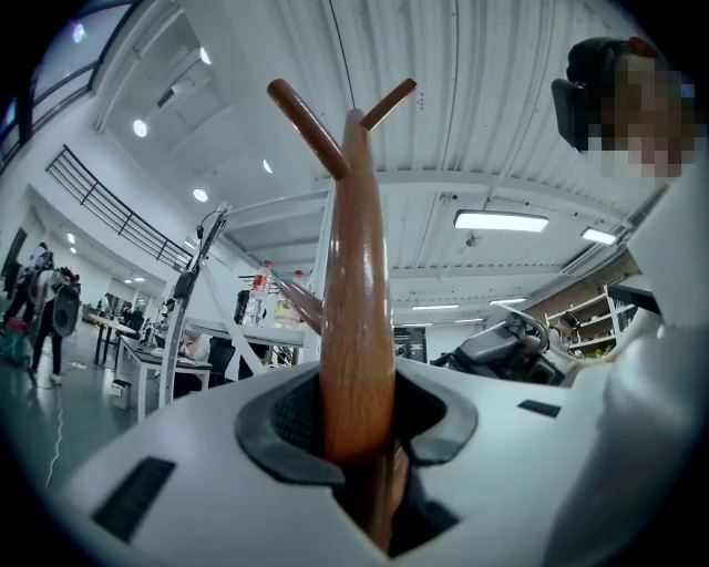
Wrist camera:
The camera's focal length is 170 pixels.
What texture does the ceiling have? The white ceiling has a ribbed, corrugated texture.
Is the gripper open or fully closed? Partly open, around the wooden post
From the coat rack seen at (x=358, y=277), how far is the surface at (x=297, y=233) (centimeters)? Digits only. 66.1
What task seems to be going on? Gripping or handling a wooden rack
